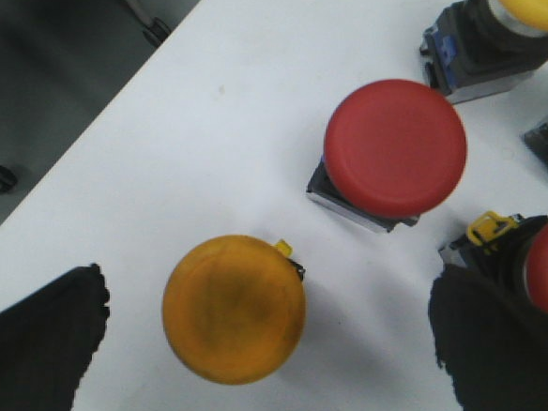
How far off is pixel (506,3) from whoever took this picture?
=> It's 130 mm away.
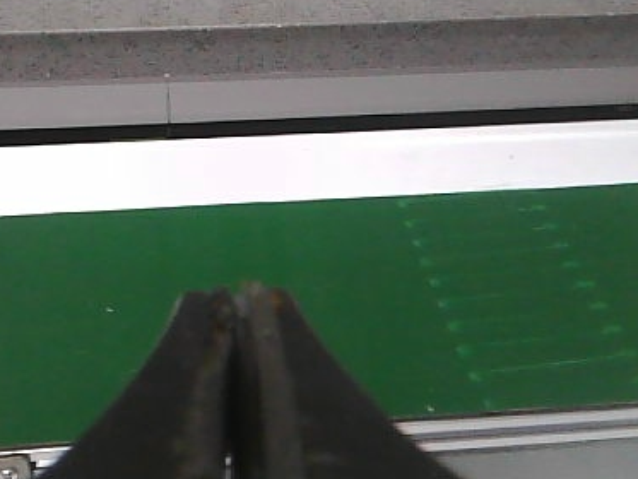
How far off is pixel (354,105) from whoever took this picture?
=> It's 639 mm away.
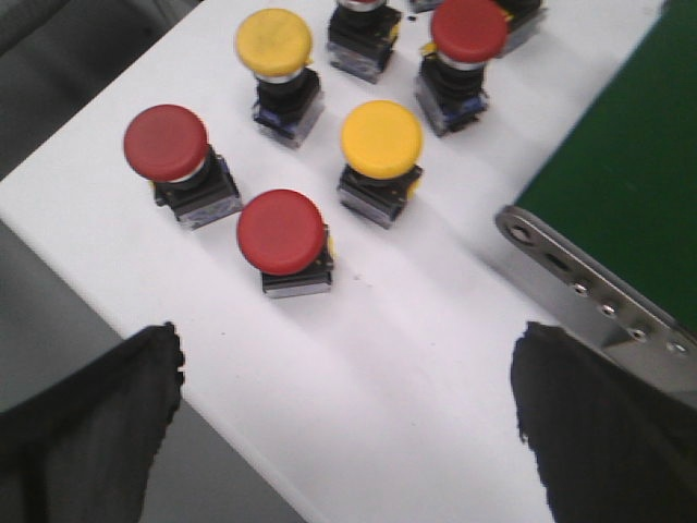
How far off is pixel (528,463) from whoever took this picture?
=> It's 266 mm away.
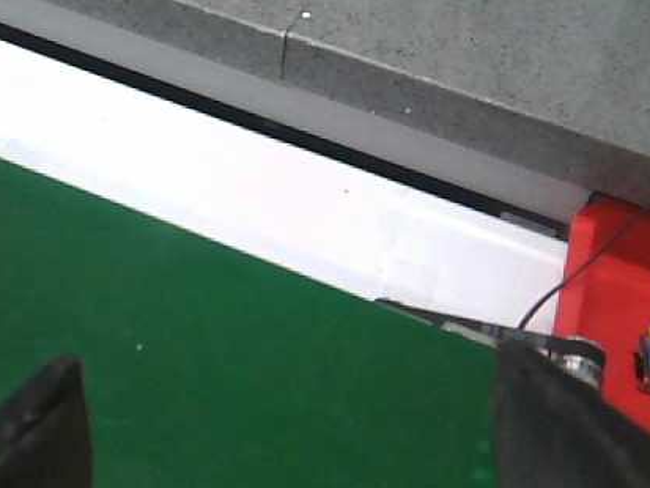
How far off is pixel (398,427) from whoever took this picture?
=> It's 349 mm away.
